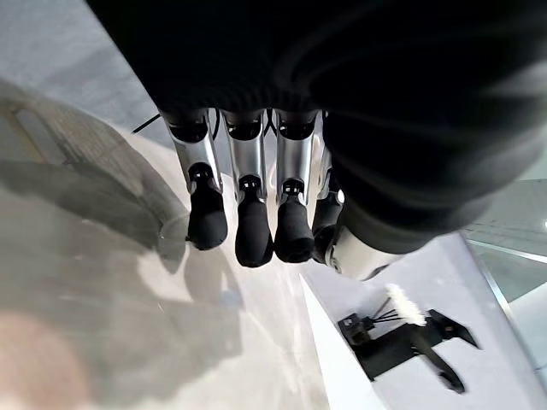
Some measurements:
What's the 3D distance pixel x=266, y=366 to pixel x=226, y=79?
I'd say 16.5 centimetres.
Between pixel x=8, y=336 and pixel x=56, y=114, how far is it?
Somewhere around 7.5 centimetres.
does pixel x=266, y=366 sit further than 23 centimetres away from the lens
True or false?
False.
